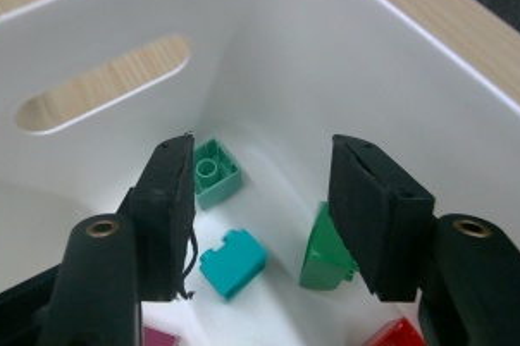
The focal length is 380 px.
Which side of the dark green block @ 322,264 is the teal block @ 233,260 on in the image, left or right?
left
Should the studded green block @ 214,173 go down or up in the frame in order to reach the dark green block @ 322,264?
down
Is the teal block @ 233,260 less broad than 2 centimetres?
No
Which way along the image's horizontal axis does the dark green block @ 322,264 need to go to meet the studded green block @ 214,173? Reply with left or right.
left
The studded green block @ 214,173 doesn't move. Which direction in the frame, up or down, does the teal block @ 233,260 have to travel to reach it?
up
